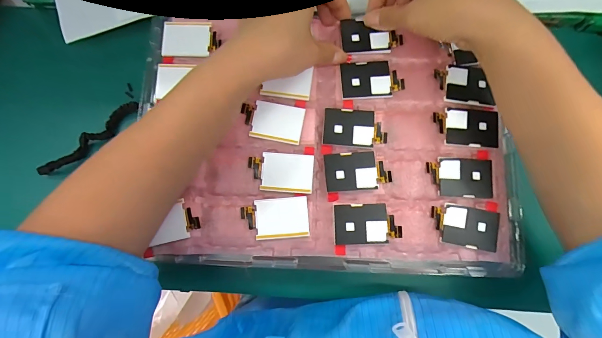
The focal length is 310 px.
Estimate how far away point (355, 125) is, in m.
0.278
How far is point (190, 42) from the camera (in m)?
0.287
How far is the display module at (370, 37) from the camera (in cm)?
29.0
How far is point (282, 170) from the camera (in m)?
0.274
